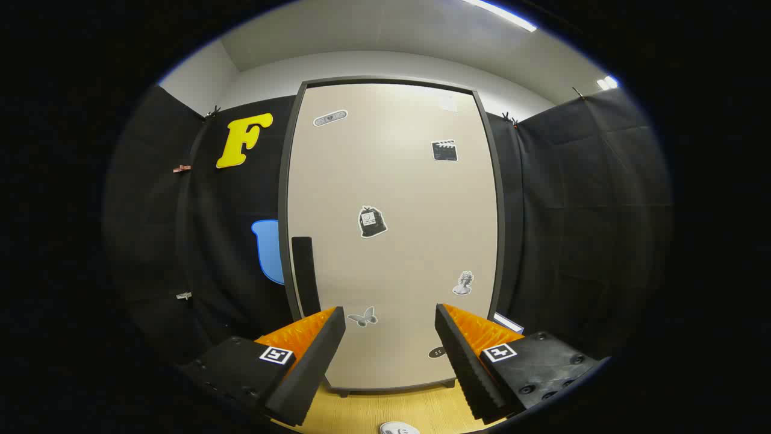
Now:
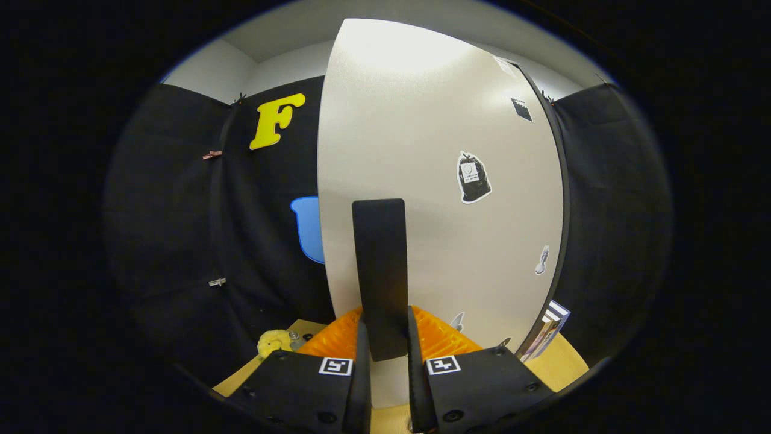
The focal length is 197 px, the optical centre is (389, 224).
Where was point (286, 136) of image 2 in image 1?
[250, 157]
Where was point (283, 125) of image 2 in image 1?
[249, 146]
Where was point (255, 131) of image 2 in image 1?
[223, 148]
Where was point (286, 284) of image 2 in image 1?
[246, 301]
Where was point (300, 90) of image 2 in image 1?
[270, 110]
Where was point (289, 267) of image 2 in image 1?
[248, 286]
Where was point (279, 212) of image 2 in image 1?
[240, 233]
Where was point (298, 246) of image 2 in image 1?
[258, 267]
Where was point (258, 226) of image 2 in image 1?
[221, 244]
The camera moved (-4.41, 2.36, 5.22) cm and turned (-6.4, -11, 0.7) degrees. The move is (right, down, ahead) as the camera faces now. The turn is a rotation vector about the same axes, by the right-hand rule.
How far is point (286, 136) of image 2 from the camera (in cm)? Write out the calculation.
In image 1: (250, 157)
Lens distortion: too large to triangulate
Depth by eye ≈ 68.6 cm
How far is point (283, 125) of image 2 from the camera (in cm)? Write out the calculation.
In image 1: (249, 146)
Lens distortion: too large to triangulate
Depth by eye ≈ 67.9 cm
